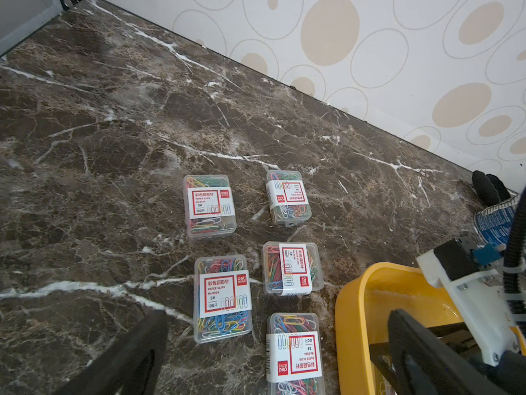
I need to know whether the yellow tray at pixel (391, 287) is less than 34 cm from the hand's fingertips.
Yes.
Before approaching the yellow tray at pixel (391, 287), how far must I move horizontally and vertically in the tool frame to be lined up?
15.4 cm right; 14.5 cm down.
